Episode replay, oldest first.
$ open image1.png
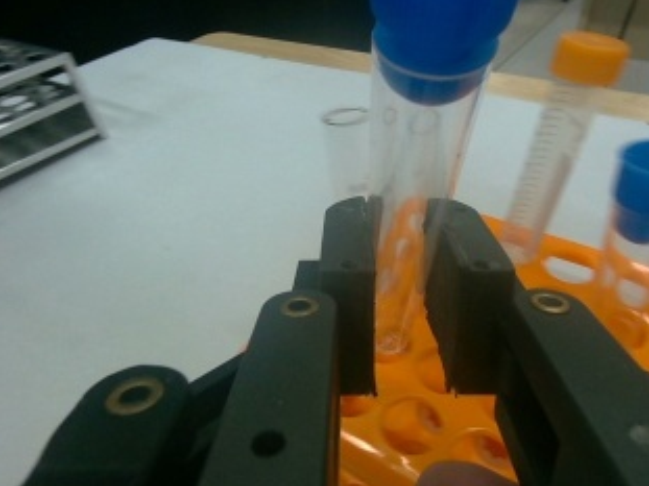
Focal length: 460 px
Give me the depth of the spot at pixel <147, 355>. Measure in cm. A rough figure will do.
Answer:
23
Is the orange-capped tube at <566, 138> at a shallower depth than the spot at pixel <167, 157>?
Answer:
yes
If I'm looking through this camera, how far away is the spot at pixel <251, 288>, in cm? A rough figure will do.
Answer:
26
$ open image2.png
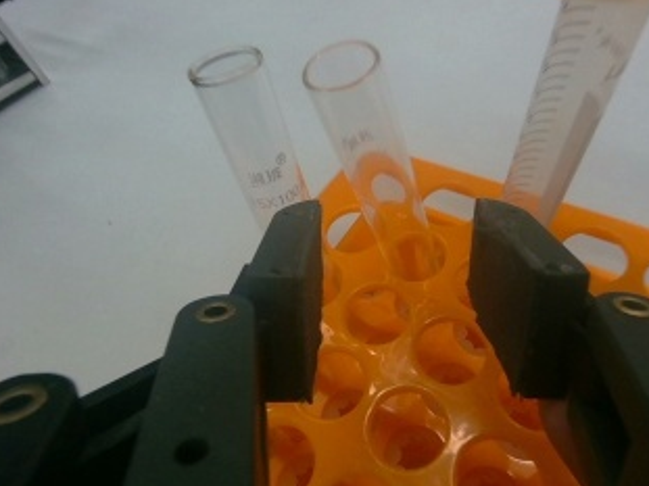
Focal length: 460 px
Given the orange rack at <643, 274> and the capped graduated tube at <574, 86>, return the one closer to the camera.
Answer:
capped graduated tube
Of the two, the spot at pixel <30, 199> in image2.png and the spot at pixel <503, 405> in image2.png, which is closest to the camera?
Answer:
spot at pixel <503, 405> in image2.png
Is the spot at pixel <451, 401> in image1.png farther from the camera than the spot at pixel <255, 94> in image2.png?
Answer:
yes
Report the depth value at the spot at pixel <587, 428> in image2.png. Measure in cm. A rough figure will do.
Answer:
7
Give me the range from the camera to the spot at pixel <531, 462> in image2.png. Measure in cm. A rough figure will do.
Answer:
10
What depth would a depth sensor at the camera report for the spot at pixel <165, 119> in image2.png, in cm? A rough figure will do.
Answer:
30
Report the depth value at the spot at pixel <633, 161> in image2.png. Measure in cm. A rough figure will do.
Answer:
20
